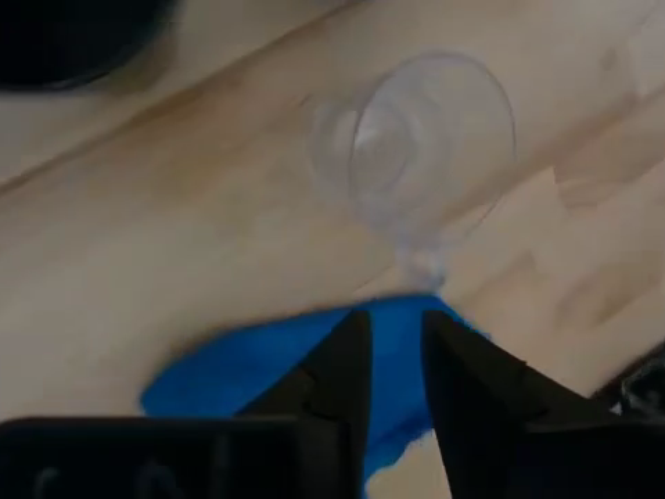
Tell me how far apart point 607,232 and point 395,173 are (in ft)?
0.598

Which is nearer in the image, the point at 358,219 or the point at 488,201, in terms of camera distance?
the point at 358,219

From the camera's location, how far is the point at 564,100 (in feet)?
0.934

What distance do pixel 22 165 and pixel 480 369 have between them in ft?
0.743

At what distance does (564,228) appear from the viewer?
1.024ft

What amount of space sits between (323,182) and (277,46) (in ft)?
0.241

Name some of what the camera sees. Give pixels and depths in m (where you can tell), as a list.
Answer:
- clear mug [423, 139]
- blue cloth [238, 363]: 0.252 m

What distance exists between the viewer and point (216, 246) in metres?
0.248

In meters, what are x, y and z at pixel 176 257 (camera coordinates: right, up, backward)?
(-0.083, -0.004, -0.244)

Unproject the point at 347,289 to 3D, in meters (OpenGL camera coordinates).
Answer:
(0.009, -0.024, -0.277)

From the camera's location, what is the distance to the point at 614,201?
1.047 feet

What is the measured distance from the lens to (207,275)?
0.823 ft

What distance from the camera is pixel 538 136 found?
28.6cm

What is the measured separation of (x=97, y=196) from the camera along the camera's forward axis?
22.5 cm

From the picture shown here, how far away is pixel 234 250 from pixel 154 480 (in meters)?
0.219

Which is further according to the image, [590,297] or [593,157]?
[590,297]

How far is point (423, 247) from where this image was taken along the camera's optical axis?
0.931 ft
